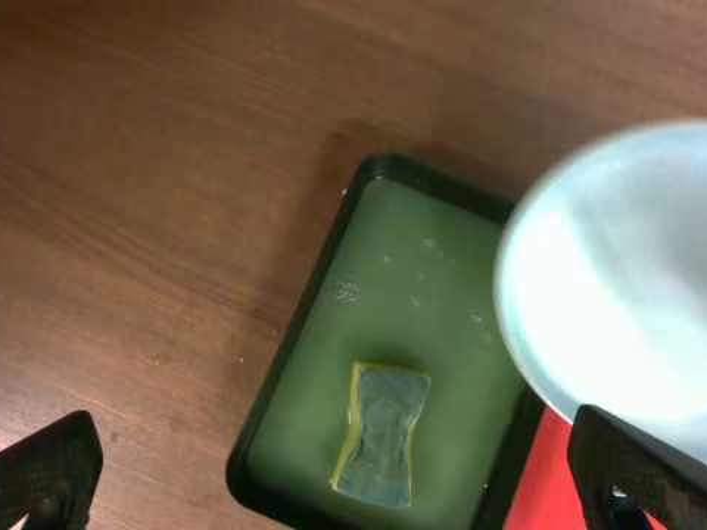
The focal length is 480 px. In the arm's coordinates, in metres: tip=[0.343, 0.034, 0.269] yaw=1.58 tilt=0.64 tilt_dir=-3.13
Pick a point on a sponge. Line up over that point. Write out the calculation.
Sponge: at (380, 433)
Going straight down, the gripper lands at: (335, 377)
Gap right in the image ~ 0.032 m
Gap up in the image ~ -0.038 m
Image right, in the arm's axes = (cos(yaw), sin(yaw)) = (cos(1.58), sin(1.58)) = (-0.009, 1.000)
Image up, in the arm's axes = (-sin(yaw), cos(yaw)) = (-1.000, -0.009)
Move = gap right * image right + gap up * image up = 0.032 * (-0.009, 1.000) + (-0.038) * (-1.000, -0.009) = (0.038, 0.032) m
Goal = tip + move = (0.343, 0.034) + (0.038, 0.032) = (0.381, 0.066) m
Length of the move = sqrt(0.038**2 + 0.032**2) = 0.050 m
Lined up to begin with (within 0.02 m)? 0.050 >= 0.02, so no
